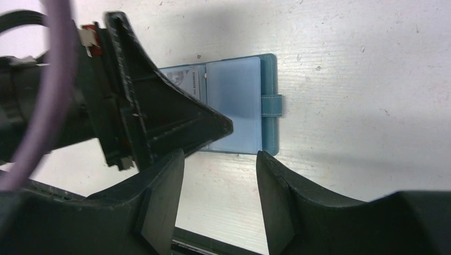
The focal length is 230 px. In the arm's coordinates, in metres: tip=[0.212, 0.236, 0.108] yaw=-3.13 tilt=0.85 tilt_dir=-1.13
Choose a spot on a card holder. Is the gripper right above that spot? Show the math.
Card holder: pixel (232, 83)
Going straight down, the gripper lands at: (258, 135)
Offset right in the picture ≈ -0.027 m
Offset up in the picture ≈ 0.052 m
Picture right, in the arm's axes = (cos(yaw), sin(yaw)) = (cos(-3.13), sin(-3.13)) = (-1.000, -0.012)
Picture up, in the arm's axes = (-sin(yaw), cos(yaw)) = (0.012, -1.000)
Move = offset right × picture right + offset up × picture up = -0.027 × (-1.000, -0.012) + 0.052 × (0.012, -1.000) = (0.028, -0.052) m
Goal = tip + move = (0.212, 0.236) + (0.028, -0.052) = (0.240, 0.184) m
Length of the move = √(0.028² + (-0.052)²) = 0.059 m
Lined up (within 0.02 m)? 0.059 ≥ 0.02, so no
